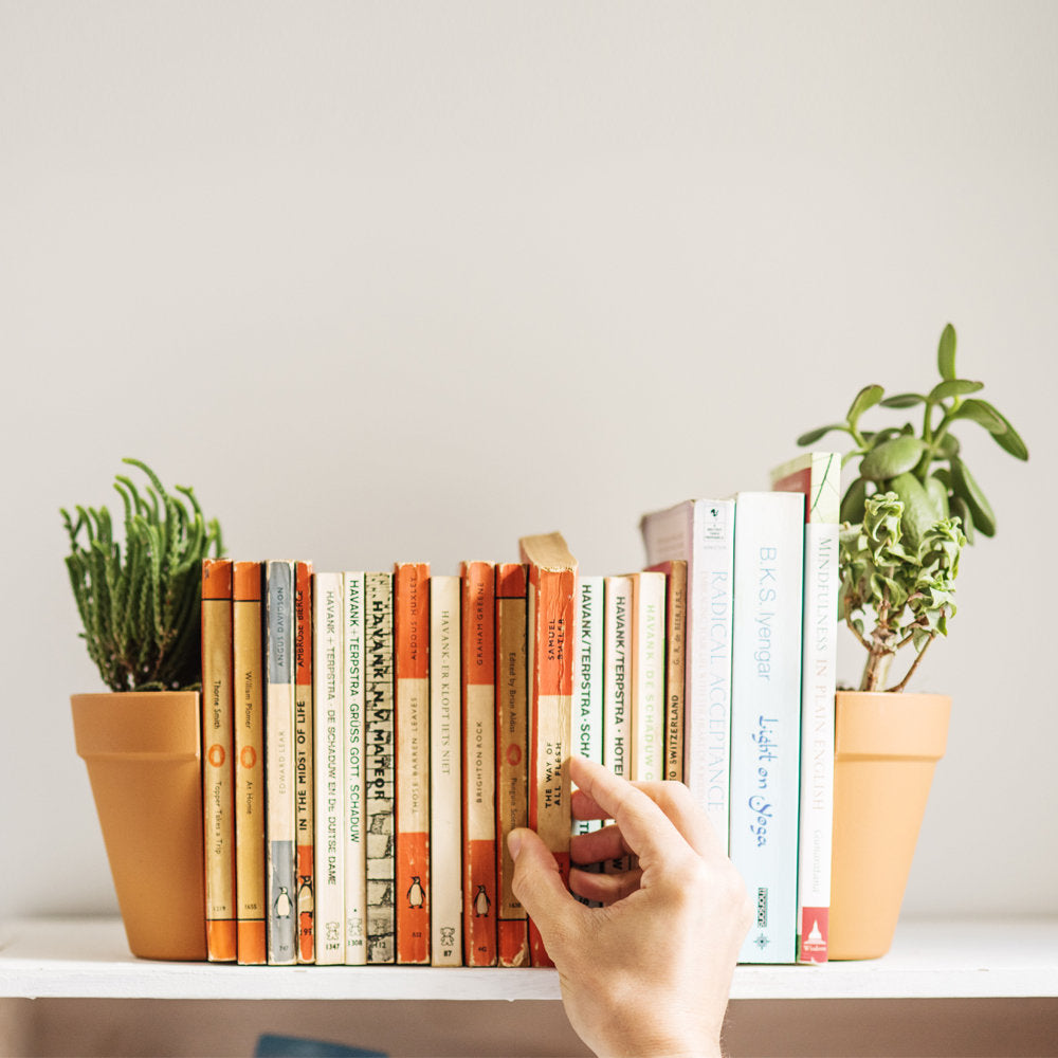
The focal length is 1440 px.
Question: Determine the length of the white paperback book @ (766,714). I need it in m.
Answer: 0.211 meters

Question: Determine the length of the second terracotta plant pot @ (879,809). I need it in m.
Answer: 0.121 meters

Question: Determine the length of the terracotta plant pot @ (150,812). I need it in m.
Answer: 0.120 meters

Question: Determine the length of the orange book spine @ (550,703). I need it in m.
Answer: 0.187 meters

